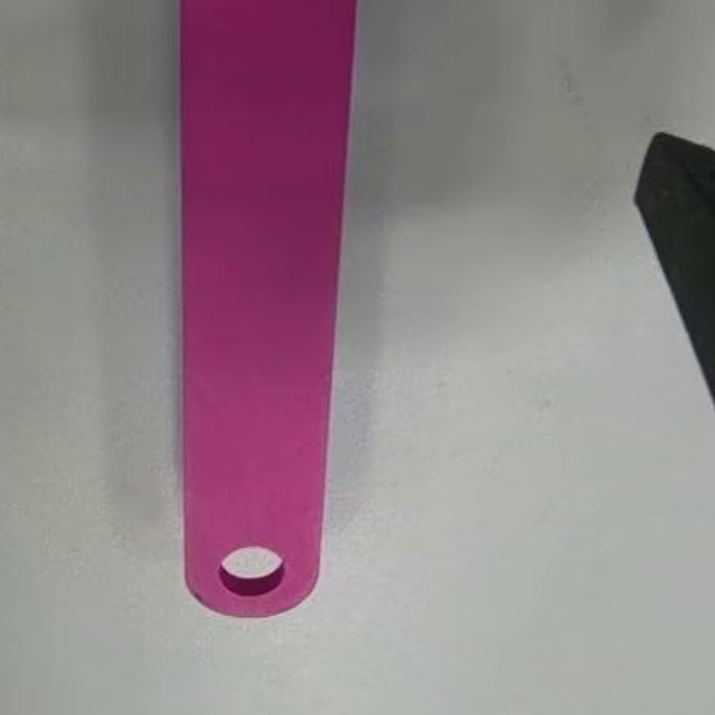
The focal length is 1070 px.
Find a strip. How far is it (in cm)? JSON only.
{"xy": [265, 42], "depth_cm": 12.2}
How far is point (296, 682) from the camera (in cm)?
18.3
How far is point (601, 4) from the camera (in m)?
0.133
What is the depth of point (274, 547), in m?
0.155
